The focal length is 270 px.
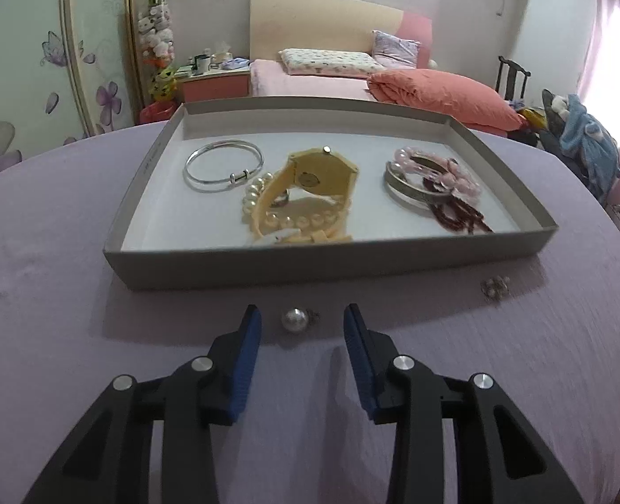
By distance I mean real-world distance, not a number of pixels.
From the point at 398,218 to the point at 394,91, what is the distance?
3.885ft

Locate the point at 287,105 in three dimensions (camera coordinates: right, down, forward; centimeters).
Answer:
(-2.3, -15.3, 25.7)

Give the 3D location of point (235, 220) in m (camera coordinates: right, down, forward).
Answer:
(-0.049, -0.021, 0.174)

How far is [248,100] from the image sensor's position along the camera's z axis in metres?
0.247

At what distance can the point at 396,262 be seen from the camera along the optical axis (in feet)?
0.477

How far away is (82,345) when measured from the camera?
10.5cm

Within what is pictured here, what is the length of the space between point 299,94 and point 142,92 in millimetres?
1308

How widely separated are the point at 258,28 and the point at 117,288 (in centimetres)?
200.5

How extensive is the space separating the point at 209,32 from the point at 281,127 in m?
1.903

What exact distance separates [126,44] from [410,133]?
2.031 meters

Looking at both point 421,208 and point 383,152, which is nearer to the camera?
point 421,208

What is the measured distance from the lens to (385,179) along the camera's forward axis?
0.705ft

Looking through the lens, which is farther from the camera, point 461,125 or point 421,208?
point 461,125

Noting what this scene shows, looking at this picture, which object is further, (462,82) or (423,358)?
(462,82)

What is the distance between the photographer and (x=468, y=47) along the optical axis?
65.51 inches

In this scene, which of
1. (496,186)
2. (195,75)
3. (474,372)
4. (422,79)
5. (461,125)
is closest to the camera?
(474,372)

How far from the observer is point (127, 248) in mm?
130

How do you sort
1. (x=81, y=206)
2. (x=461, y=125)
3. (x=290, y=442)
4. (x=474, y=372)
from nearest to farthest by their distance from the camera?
(x=290, y=442) < (x=474, y=372) < (x=81, y=206) < (x=461, y=125)

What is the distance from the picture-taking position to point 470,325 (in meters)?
0.138

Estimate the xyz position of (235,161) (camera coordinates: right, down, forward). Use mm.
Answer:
(-64, -78, 219)

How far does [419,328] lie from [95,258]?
0.680 ft

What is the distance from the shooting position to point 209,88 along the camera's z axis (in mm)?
1427

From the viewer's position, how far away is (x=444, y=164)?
0.753 feet
